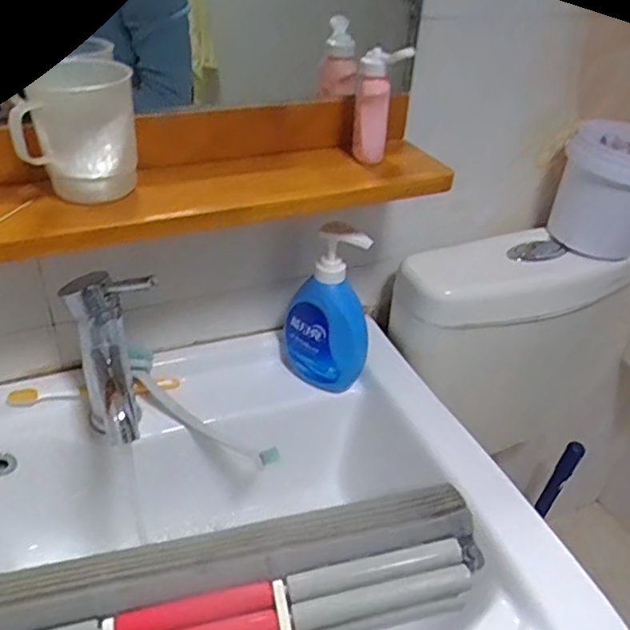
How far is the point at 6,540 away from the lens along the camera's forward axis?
0.686 metres

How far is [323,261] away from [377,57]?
0.222m

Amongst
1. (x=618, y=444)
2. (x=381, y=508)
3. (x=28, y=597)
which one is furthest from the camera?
(x=618, y=444)

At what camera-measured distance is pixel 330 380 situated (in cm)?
75.6

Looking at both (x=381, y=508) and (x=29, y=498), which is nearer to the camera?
(x=381, y=508)

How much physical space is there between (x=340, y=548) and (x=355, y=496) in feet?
1.125

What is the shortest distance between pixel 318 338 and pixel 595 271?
394mm

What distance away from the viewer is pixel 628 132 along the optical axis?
2.531 ft

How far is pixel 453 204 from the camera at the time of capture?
2.371 feet

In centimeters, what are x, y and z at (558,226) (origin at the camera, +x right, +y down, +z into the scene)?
(38.0, -13.8, 95.8)

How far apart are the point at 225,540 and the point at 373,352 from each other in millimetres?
422

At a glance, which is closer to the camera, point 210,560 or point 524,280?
point 210,560

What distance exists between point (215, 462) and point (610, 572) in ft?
3.787

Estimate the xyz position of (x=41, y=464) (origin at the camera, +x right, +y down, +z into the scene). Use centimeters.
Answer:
(-31.3, 17.1, 70.2)

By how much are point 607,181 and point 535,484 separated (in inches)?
28.07

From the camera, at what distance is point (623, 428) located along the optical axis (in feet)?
4.567

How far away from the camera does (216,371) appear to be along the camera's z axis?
782mm

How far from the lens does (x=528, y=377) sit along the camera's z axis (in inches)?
55.11

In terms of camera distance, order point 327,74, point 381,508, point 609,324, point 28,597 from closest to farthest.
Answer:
point 28,597, point 381,508, point 327,74, point 609,324

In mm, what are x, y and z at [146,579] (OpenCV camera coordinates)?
(-111, 175, 406)

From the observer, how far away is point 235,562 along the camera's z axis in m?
0.418

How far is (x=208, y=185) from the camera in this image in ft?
1.877

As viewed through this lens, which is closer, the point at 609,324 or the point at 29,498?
the point at 29,498
